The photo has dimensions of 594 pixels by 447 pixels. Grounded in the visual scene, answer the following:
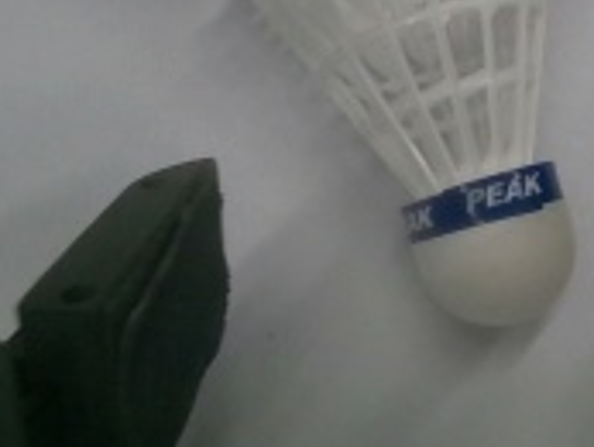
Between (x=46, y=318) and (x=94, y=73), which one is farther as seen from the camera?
(x=94, y=73)

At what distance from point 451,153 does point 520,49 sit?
19mm

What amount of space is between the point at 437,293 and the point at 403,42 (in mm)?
39

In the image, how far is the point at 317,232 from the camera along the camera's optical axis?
5.20 inches

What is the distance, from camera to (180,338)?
8.3 cm

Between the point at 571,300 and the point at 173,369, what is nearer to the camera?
the point at 173,369

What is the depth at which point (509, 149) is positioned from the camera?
0.11 m

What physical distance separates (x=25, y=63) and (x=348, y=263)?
6.9 centimetres

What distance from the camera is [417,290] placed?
5.09 inches

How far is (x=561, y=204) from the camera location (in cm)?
11.2

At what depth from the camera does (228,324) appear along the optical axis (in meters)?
0.12

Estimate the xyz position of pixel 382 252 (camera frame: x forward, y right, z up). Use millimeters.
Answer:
(131, 15, -5)

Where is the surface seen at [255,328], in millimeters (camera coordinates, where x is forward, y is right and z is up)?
(125, -6, -17)

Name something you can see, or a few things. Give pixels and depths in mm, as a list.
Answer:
- white feather shuttlecock (451, 77): 108 mm

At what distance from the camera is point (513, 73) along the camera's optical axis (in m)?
0.11

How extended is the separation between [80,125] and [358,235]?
53 mm

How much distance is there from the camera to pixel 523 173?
10.8 cm
